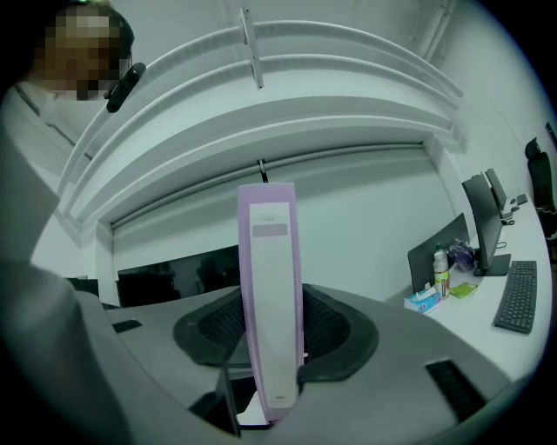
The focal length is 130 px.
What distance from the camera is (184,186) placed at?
0.860 m

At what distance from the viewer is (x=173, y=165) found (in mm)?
703

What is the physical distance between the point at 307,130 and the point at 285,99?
0.250 metres

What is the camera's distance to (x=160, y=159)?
737 millimetres

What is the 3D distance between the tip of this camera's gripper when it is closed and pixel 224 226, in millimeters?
767

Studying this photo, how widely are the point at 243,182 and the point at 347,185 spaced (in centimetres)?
70.9

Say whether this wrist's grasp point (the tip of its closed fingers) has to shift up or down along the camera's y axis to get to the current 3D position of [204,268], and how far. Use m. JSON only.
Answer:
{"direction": "down", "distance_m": 0.079}

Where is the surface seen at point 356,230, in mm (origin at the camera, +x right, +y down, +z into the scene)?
(486, 64, 731)

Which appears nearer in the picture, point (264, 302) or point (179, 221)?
point (264, 302)

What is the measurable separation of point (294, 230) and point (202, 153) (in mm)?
881

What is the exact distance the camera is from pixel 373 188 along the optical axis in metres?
0.790

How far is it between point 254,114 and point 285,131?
24.3cm

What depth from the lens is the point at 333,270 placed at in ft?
2.257

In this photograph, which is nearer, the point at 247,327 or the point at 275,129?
the point at 247,327

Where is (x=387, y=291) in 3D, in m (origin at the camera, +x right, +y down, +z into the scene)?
(0.696, 0.449, 0.620)

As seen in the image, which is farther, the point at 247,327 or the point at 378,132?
the point at 378,132

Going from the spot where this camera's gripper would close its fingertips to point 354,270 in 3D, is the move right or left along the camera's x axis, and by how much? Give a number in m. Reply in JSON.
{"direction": "right", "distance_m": 0.462}

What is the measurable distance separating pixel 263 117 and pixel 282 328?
998mm

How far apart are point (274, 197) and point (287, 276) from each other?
55mm

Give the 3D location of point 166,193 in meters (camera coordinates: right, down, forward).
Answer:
(-0.876, -0.215, 0.856)

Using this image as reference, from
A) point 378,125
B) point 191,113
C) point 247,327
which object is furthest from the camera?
point 378,125

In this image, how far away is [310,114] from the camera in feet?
2.446

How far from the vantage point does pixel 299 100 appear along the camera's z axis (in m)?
0.657

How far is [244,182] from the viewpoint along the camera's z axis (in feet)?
2.835

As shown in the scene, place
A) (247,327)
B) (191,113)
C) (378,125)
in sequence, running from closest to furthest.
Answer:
1. (247,327)
2. (191,113)
3. (378,125)

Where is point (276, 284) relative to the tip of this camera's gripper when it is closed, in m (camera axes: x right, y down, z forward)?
(0.007, -0.010, -0.025)

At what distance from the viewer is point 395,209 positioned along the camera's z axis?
2.435 feet
